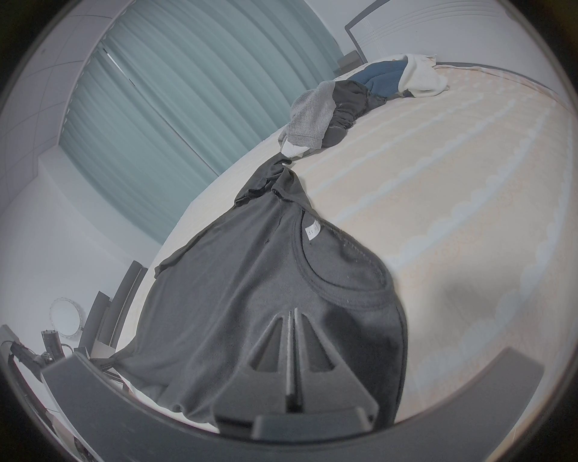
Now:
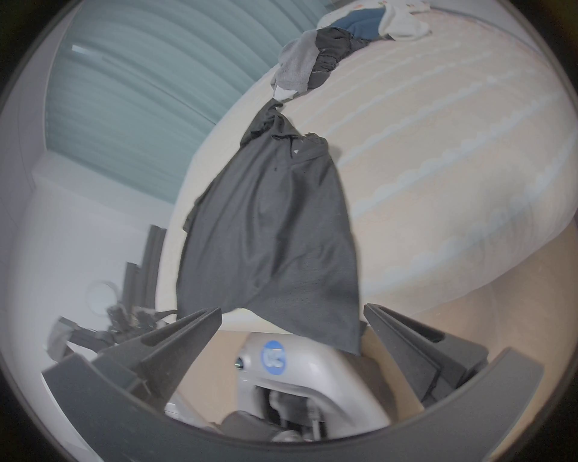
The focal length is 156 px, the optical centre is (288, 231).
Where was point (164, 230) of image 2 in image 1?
[145, 270]
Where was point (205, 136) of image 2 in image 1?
[206, 184]
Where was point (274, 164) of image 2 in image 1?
[274, 240]
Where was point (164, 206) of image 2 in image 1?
[152, 245]
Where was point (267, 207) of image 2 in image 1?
[256, 315]
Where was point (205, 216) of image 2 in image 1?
[177, 283]
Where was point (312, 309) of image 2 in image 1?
out of view
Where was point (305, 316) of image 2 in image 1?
out of view
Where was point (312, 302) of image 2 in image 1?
out of view
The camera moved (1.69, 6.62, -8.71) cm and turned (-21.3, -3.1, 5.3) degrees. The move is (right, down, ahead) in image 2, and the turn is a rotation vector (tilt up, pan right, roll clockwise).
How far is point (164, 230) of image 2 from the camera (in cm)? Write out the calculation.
Same point in image 1: (145, 270)
Lens distortion: too large to triangulate
Depth ≈ 206.1 cm
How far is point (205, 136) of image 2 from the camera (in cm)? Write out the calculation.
Same point in image 1: (206, 184)
Lens distortion: too large to triangulate
Depth ≈ 144.9 cm
